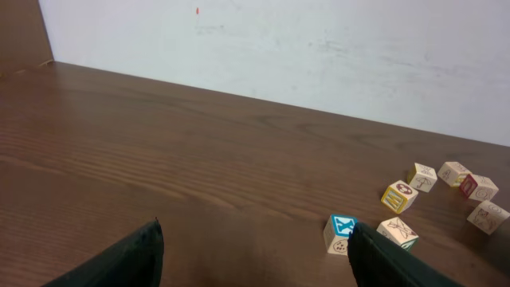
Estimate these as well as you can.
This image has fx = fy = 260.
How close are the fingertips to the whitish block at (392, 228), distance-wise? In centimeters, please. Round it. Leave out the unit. 26
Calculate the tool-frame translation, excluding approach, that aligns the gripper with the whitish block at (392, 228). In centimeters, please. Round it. 15 to the right, 14 down
